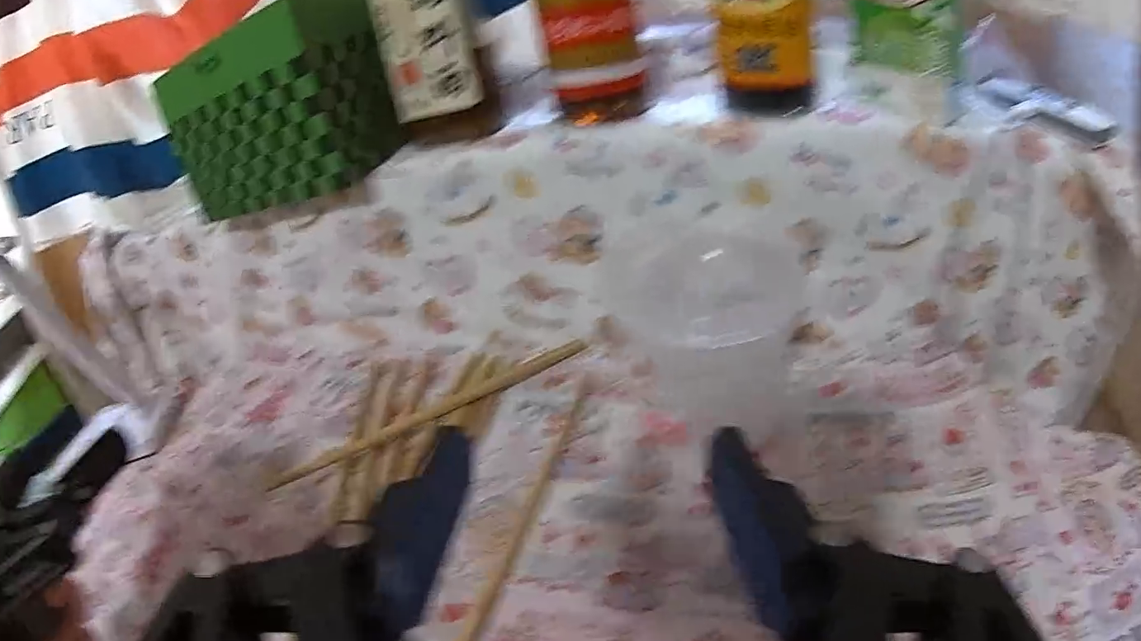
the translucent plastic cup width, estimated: 0.073 meters
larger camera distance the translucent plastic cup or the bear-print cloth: the bear-print cloth
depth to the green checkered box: 0.255 meters
